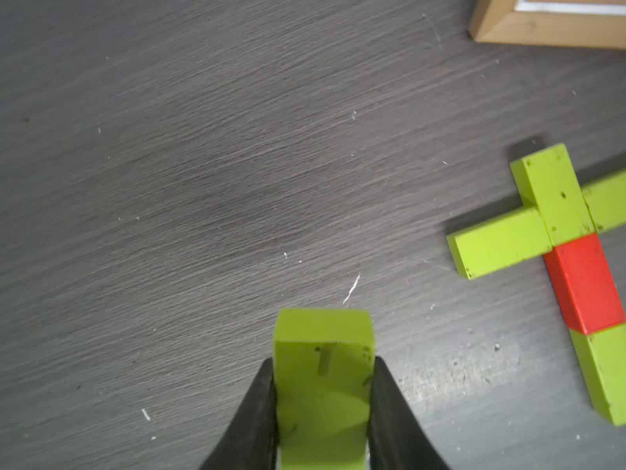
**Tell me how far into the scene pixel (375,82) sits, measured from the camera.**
Somewhere near 19.2 cm.

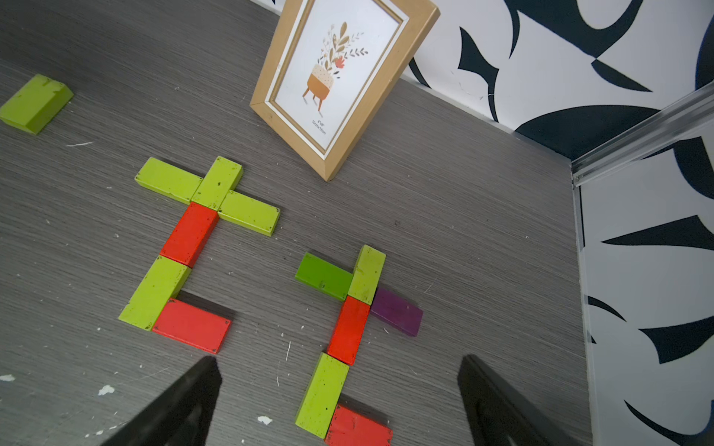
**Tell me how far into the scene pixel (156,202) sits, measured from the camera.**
Somewhere near 27.8 cm.

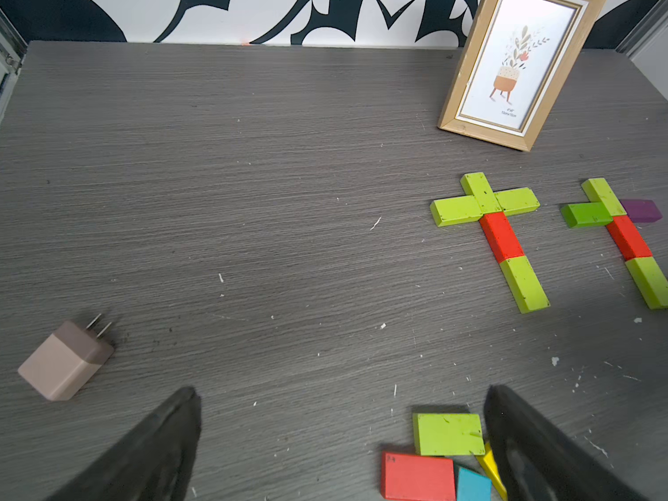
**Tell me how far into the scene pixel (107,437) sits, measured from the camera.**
Somewhere near 25.2 cm.

